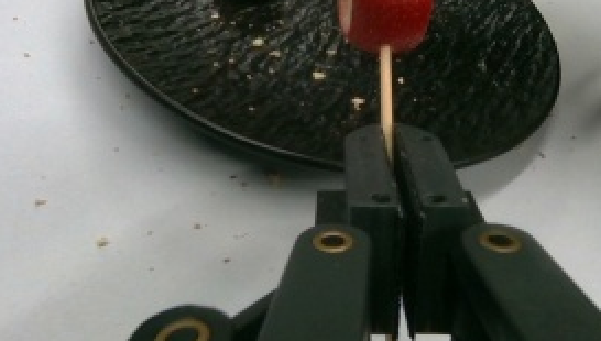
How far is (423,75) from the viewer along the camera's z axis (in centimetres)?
20.1

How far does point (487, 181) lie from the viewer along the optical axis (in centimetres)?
18.3

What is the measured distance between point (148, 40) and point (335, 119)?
2.91 inches

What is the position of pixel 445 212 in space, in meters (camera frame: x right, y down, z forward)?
(0.023, 0.007, 0.074)

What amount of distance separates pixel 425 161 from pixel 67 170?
0.121 meters

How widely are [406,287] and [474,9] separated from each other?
0.198 meters

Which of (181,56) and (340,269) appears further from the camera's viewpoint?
(181,56)

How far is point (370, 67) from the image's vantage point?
0.201m

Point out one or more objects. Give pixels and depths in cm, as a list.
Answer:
- black plate (203, 82): 16.9 cm

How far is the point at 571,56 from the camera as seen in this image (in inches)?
9.84

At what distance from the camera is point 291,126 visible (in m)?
0.161

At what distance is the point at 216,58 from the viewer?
184 mm

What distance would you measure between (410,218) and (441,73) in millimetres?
141

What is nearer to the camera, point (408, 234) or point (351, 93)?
point (408, 234)

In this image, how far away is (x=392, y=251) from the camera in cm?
7.9

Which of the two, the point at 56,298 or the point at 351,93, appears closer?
the point at 56,298

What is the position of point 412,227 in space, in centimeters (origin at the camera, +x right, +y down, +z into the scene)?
(1.9, 0.9, 7.9)

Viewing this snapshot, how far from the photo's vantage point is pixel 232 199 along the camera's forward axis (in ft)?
0.530
